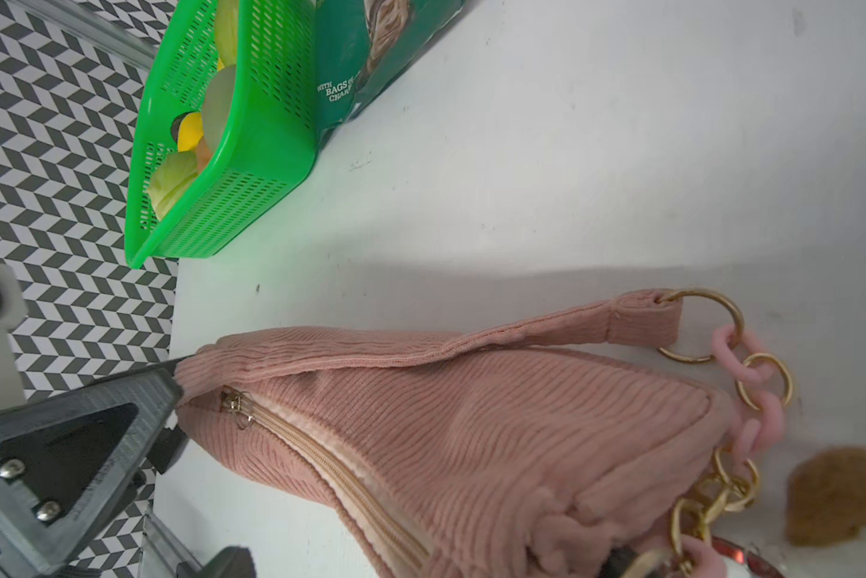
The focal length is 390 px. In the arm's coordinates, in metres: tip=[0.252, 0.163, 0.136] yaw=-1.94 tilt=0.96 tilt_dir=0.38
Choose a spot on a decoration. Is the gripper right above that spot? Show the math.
Decoration: pixel (850, 496)
Spot straight below the gripper: (586, 487)
Error right in the image ≈ 0.082 m
Error up in the image ≈ 0.008 m (as if seen from straight overhead; perspective puts the point's pixel below the landing spot)
Image right, in the arm's axes = (cos(yaw), sin(yaw)) = (cos(-1.94), sin(-1.94)) = (-0.361, -0.933)
Image up, in the arm's axes = (-sin(yaw), cos(yaw)) = (0.933, -0.361)
Move = error right * image right + error up * image up = 0.082 * (-0.361, -0.933) + 0.008 * (0.933, -0.361) = (-0.022, -0.079) m
Target = tip + move = (0.252, 0.163) + (-0.022, -0.079) = (0.230, 0.084) m
Length of the move = sqrt((-0.022)^2 + (-0.079)^2) = 0.082 m
Lined up (within 0.02 m)? 0.082 >= 0.02, so no
